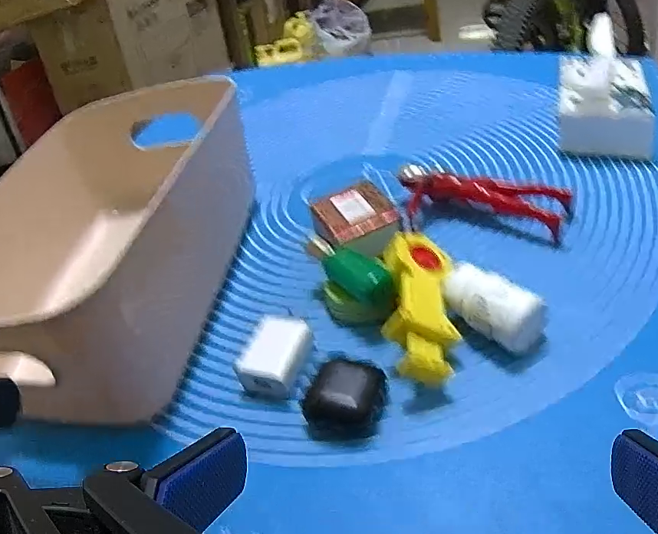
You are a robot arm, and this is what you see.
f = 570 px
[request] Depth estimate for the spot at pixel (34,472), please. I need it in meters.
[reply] Depth: 0.341 m.
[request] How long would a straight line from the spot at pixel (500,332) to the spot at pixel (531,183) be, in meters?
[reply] Looks like 0.193 m.
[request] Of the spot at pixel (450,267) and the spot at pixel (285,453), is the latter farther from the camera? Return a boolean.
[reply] False
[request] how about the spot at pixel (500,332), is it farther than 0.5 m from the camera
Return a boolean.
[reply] False
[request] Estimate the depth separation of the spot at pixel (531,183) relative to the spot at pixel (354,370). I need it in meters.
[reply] 0.140 m, approximately.
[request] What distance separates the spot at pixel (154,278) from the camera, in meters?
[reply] About 0.333 m from the camera.
